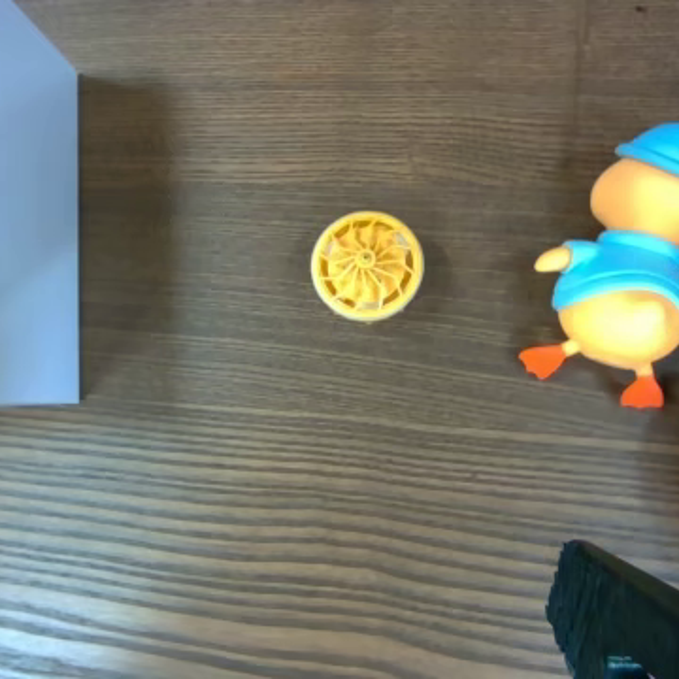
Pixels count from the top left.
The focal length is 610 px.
In a pixel editor, which arrow, left or right, would you hold to drag a marker placed on the duck over to the yellow disc?
a. left b. right
Answer: a
If a caption for this image read 'the yellow disc is on the right, the duck is on the left', would the caption contain an error?
a. yes b. no
Answer: a
